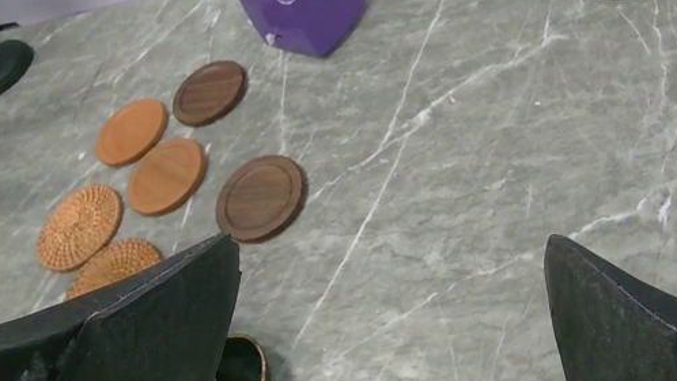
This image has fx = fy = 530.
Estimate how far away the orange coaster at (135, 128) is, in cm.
58.0
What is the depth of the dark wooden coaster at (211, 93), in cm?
59.0
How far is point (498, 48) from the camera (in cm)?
50.4
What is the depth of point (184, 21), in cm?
69.1
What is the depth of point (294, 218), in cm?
46.9
